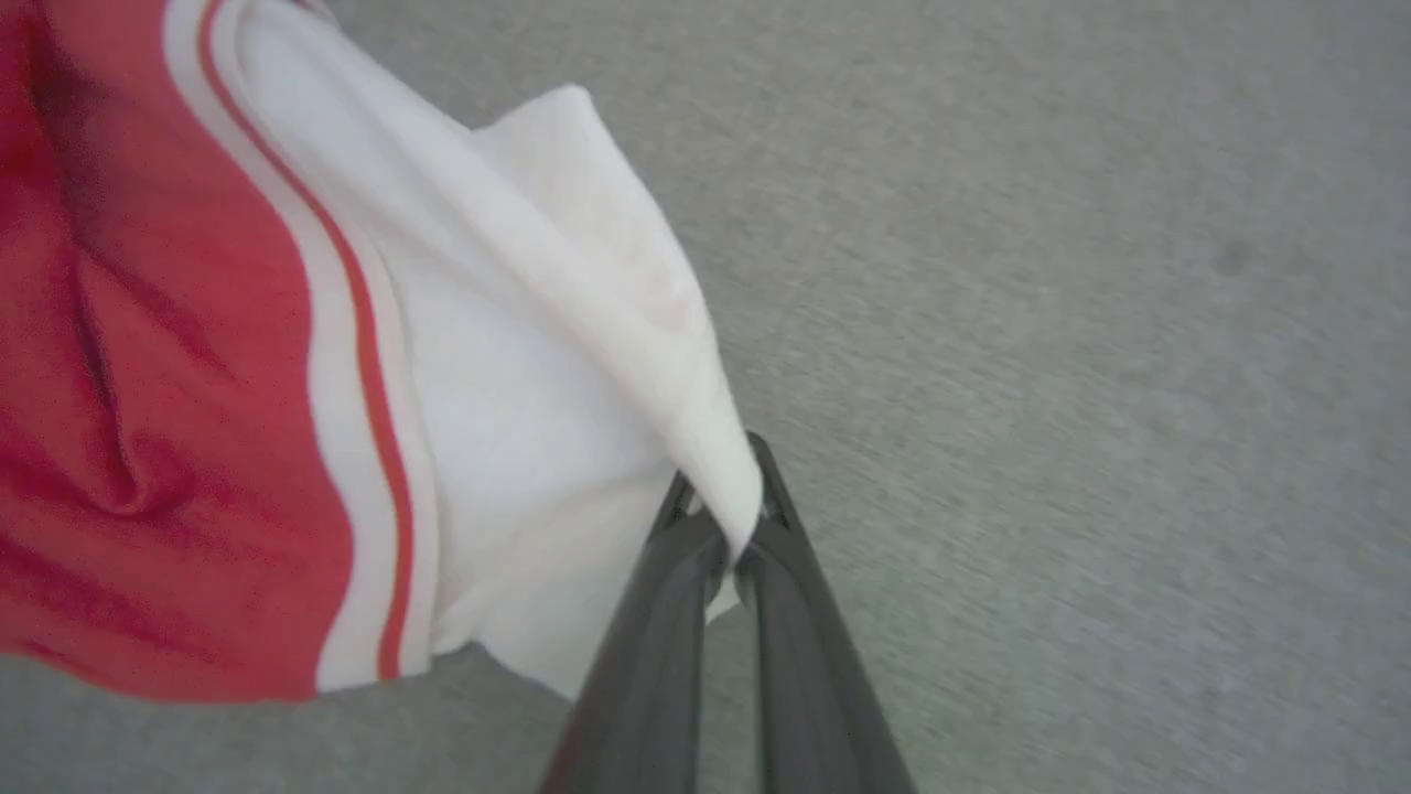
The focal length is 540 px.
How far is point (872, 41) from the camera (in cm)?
13.0
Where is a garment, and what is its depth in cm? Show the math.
Position in the image: (365, 393)
Edge pixels: (380, 68), (380, 679)
Span in the image = 679 − 68 = 611 px
True span ≈ 11.6 cm
Depth = focal length × true span ÷ span in the image = 540 × 11.6 ÷ 611 = 10.3 cm
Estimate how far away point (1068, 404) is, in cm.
11.4
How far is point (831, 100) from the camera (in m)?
0.124
